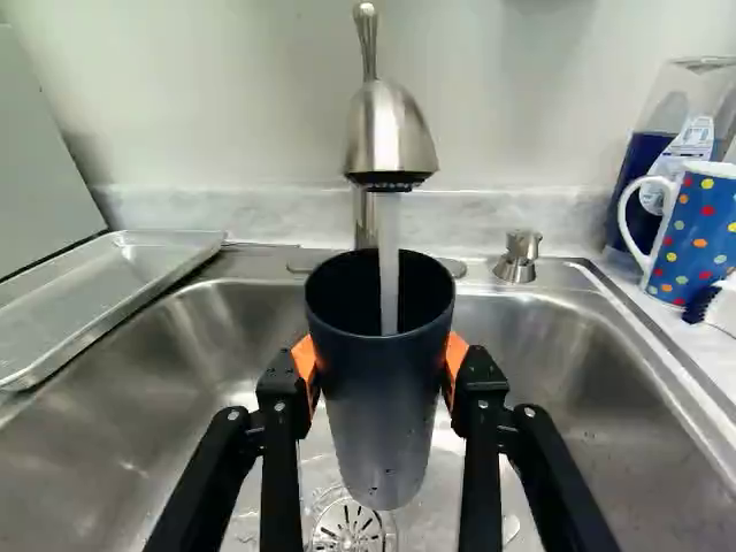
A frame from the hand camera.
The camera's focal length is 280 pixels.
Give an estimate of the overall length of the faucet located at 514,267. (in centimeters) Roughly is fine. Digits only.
7
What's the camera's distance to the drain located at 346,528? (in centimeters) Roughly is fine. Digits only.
33
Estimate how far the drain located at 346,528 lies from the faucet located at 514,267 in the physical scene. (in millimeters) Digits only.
386
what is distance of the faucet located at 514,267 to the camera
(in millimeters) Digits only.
366
